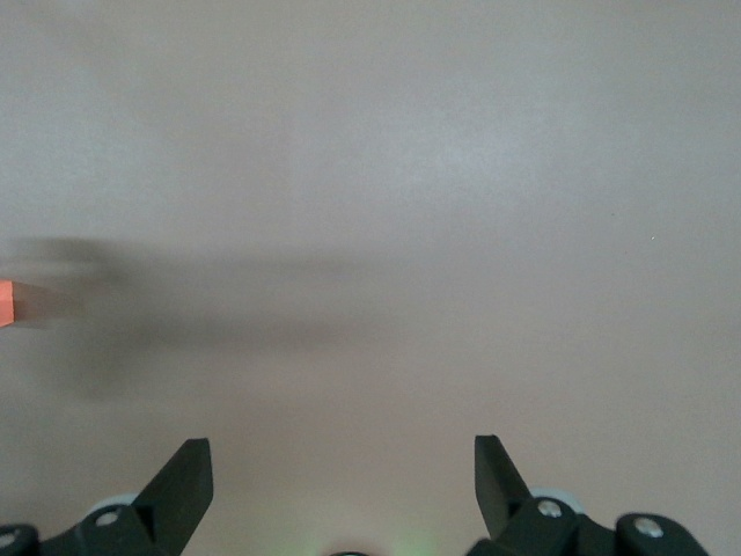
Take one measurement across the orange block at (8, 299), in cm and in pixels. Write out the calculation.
True span ≈ 6.4 cm
Endpoints: (8, 280), (8, 324)
Span in pixels = 324 - 280 = 44 px
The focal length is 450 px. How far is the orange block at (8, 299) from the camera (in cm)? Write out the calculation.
Distance from the camera = focal length * true span / span in pixels = 450 * 6.4 / 44 = 65.5 cm
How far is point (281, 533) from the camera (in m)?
0.718
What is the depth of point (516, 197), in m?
0.612
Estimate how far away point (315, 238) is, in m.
0.631
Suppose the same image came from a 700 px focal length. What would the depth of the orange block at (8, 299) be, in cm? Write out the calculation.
Distance from the camera = focal length * true span / span in pixels = 700 * 6.4 / 44 = 101.8 cm
